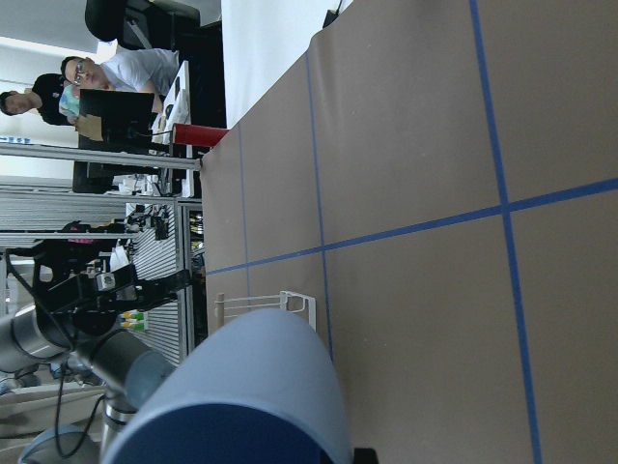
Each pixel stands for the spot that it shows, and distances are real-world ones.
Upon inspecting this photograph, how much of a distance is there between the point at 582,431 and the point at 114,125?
2209 mm

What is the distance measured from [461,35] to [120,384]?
0.629 meters

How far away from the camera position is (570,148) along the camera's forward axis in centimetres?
43.0

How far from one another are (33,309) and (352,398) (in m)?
0.500

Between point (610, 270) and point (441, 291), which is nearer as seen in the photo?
point (610, 270)

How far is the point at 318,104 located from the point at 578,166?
52.3cm

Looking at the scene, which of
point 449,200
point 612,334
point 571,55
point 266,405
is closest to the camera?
point 266,405

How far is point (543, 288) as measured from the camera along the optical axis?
45.4cm

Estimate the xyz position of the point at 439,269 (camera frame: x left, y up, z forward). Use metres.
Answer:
(-0.170, -0.050, 0.579)

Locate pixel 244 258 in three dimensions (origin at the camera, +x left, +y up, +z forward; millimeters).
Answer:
(175, -76, 1207)

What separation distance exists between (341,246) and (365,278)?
0.285 ft

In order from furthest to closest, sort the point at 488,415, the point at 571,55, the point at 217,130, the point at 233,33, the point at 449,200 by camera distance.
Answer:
the point at 233,33 > the point at 217,130 > the point at 449,200 > the point at 488,415 > the point at 571,55

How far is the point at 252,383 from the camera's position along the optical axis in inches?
5.14

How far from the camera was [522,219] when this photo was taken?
1.554 ft

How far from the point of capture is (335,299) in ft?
2.632

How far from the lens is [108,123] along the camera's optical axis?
6.988ft

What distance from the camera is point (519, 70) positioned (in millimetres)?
478

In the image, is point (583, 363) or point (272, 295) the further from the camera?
point (272, 295)

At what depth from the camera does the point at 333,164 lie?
2.638ft

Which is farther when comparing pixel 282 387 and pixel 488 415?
pixel 488 415

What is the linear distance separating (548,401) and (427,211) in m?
0.263

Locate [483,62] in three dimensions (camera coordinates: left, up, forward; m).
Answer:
(-0.203, 0.196, 0.519)

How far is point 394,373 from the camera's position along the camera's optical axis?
2.162ft
